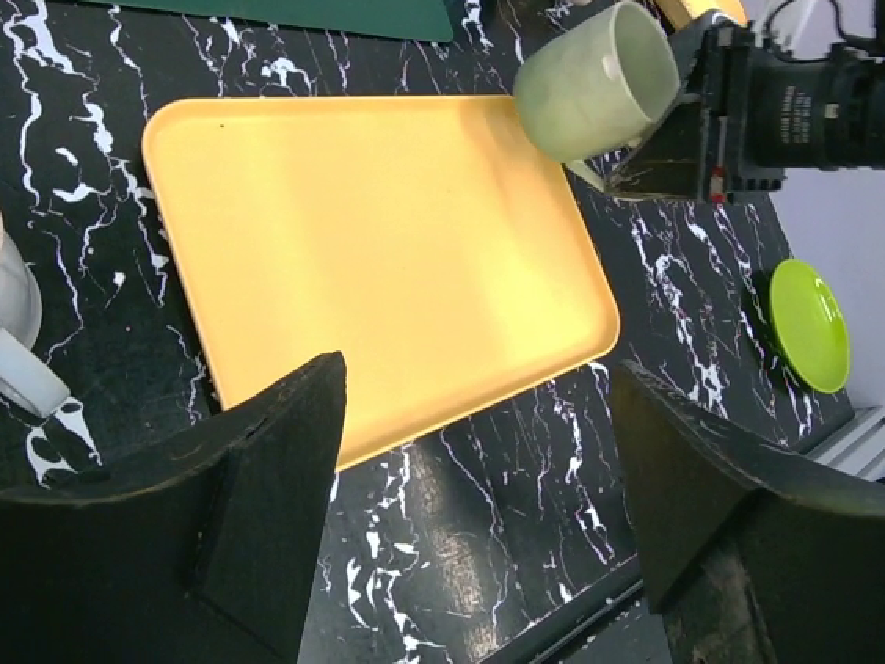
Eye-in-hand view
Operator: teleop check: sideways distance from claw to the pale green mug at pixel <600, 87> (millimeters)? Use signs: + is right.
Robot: 69
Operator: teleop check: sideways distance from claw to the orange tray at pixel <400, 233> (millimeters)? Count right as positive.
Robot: -58
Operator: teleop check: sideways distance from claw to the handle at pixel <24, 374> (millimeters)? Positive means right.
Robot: -172
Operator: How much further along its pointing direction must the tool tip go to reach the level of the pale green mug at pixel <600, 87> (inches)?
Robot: 10
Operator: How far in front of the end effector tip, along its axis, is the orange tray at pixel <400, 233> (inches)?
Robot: 8
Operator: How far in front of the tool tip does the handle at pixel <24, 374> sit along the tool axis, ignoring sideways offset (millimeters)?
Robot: 40
